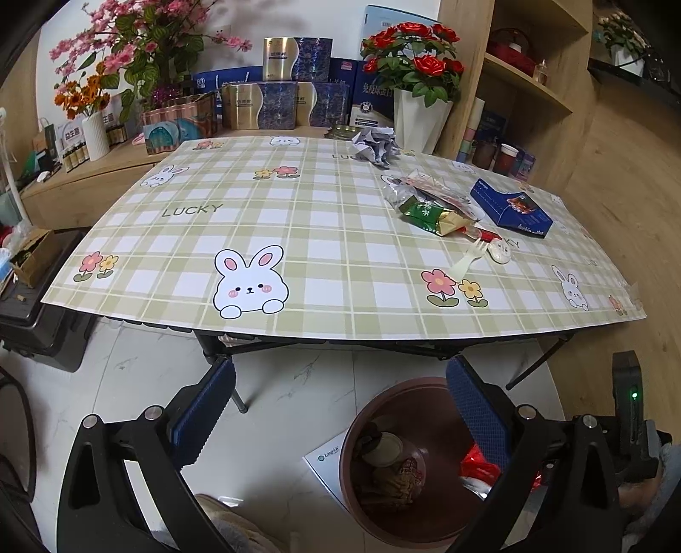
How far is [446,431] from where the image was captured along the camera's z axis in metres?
0.411

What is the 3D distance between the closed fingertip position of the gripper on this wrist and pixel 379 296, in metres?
0.126

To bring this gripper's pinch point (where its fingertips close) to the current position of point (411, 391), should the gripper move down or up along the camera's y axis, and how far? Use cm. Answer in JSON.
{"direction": "down", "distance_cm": 12.5}

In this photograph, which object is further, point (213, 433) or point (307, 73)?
point (307, 73)

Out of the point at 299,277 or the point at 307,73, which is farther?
the point at 307,73

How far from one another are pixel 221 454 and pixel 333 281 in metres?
0.566

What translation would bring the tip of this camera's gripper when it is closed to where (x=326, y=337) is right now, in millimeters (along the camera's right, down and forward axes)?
(-9, 10, 80)

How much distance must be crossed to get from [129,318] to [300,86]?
0.819 metres

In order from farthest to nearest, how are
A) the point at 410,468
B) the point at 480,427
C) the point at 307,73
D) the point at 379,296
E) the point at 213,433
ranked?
the point at 307,73
the point at 213,433
the point at 410,468
the point at 379,296
the point at 480,427

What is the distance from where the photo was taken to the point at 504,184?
590 mm

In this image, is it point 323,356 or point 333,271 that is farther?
point 323,356

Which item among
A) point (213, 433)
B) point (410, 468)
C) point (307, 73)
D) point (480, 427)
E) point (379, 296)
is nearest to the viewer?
point (480, 427)

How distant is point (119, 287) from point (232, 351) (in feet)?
0.694

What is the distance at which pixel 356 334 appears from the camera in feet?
0.708

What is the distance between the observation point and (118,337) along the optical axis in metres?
0.640

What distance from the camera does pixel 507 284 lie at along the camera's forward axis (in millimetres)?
287

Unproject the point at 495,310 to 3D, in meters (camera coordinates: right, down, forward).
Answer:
(0.175, 0.031, 0.254)

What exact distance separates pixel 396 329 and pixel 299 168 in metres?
0.346

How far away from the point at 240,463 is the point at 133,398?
36.8cm

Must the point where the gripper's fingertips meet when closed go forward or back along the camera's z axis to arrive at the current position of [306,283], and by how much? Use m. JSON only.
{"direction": "forward", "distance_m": 0.119}

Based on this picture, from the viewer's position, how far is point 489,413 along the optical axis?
0.068 metres

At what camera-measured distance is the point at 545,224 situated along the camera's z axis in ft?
1.257

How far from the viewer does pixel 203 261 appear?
9.90 inches

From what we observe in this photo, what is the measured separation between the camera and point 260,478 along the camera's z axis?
475mm

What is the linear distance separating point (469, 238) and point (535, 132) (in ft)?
2.761

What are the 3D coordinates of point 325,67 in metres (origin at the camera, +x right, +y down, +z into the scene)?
(-0.041, -0.673, 0.615)

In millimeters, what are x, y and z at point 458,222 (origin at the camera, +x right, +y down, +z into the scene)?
(157, -79, 311)
